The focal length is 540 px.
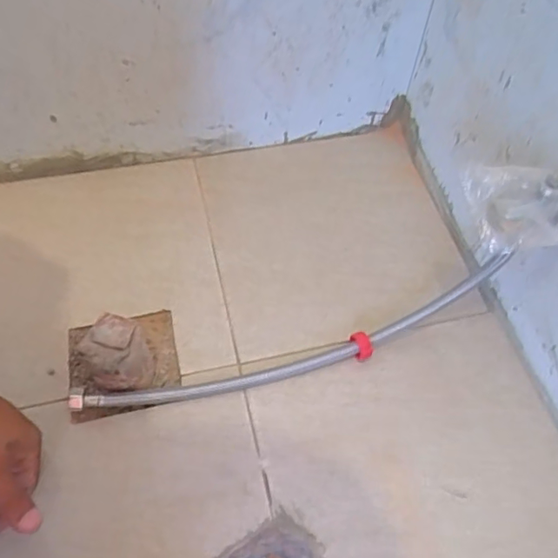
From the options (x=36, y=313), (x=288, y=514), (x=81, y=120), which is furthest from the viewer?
(x=81, y=120)

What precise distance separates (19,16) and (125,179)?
0.714 feet

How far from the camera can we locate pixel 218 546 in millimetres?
451

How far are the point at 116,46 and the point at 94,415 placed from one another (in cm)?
37.6

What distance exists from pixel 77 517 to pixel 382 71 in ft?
1.88

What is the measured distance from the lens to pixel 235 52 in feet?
1.95

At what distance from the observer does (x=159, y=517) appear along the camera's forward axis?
464 millimetres

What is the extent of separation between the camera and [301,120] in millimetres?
691

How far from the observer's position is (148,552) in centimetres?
44.9

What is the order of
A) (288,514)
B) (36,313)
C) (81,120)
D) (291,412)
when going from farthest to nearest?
(81,120) → (36,313) → (291,412) → (288,514)

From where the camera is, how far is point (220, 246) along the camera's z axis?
0.63m

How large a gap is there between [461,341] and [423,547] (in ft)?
0.68

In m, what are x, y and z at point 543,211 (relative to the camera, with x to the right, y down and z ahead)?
(0.211, -0.054, 0.430)

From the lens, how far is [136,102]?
0.62 m

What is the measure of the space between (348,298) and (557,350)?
8.21 inches

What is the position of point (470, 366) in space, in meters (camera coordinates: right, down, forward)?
(0.194, 0.089, 0.547)

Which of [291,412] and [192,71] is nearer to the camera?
[291,412]

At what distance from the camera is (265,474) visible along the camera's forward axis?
1.597 feet

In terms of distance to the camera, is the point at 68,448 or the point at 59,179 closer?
the point at 68,448

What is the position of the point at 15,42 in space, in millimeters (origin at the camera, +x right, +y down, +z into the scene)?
(-257, -231, 527)

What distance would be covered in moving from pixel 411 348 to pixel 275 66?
13.81 inches

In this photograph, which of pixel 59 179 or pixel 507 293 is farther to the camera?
pixel 59 179

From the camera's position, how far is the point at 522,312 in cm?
54.3
